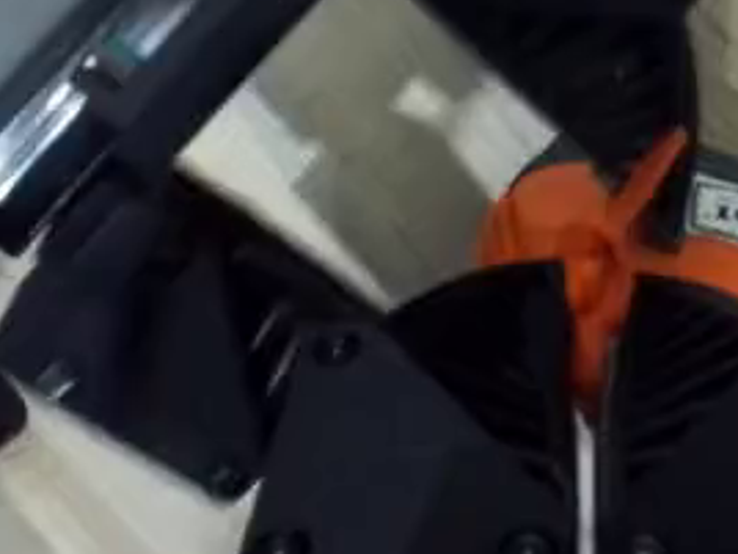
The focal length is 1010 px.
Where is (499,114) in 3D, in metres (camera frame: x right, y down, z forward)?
(0.039, -0.049, 0.301)

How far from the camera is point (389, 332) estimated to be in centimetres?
17.1

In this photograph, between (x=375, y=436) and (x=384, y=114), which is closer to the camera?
(x=375, y=436)

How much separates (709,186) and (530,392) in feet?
0.24

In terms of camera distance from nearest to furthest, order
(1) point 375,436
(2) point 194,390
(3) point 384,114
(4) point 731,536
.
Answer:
(4) point 731,536 → (1) point 375,436 → (2) point 194,390 → (3) point 384,114

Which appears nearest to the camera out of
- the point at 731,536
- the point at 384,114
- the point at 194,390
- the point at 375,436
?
the point at 731,536

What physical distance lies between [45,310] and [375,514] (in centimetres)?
7.4

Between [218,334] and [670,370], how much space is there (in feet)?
0.26

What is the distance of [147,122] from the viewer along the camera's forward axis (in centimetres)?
15.4

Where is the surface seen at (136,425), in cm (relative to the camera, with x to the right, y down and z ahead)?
(-4.0, 2.6, 19.2)

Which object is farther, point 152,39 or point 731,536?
point 152,39

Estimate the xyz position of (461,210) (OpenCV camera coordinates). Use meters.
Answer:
(0.029, -0.020, 0.313)

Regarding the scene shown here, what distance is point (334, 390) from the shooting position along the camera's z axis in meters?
0.16

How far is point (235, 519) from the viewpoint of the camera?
371mm

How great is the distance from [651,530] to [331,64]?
215 mm

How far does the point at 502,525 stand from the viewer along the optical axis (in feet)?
0.43

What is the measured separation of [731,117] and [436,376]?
159mm

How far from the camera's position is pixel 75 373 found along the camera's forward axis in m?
0.19

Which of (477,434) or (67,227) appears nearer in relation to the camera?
(477,434)

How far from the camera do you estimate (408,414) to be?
0.497 ft

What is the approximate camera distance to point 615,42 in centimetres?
17.5

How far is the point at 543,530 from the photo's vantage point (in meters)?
0.13

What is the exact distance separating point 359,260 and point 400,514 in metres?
0.20
